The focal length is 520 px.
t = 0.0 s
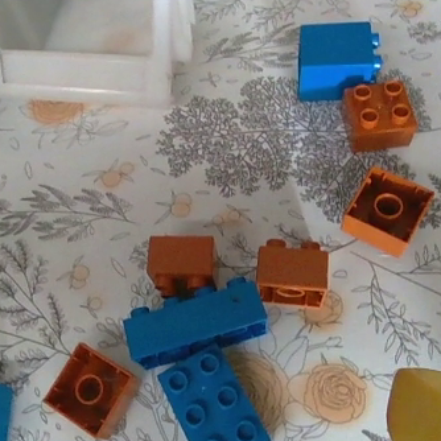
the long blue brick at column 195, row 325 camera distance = 9 inches
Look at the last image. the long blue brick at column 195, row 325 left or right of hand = Right
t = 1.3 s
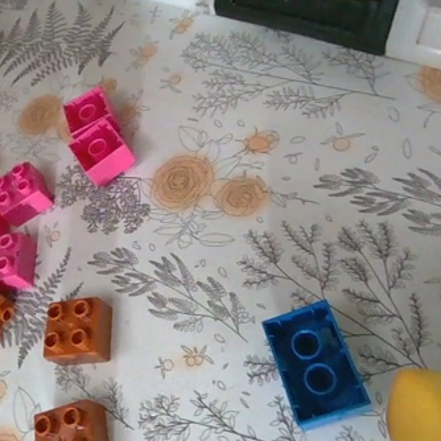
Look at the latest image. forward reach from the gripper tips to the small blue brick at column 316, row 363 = 4 inches
